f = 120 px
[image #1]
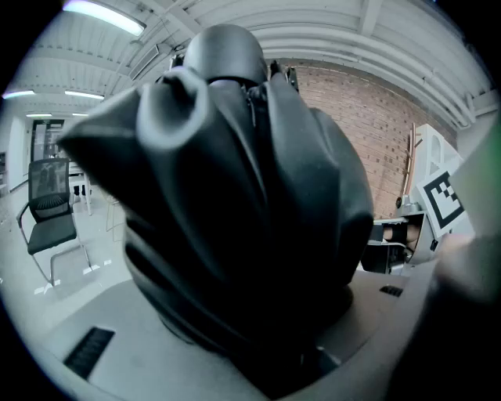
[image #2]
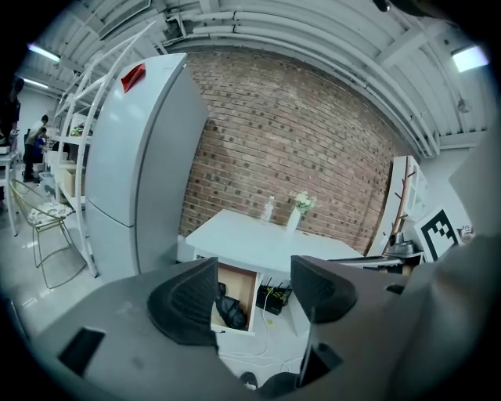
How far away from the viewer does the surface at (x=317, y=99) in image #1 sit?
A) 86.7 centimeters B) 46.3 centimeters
A)
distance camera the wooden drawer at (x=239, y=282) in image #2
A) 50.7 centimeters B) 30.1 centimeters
A)
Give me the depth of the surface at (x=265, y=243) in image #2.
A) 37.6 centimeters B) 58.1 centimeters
B)
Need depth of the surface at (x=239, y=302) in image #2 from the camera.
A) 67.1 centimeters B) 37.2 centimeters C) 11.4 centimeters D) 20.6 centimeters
B)
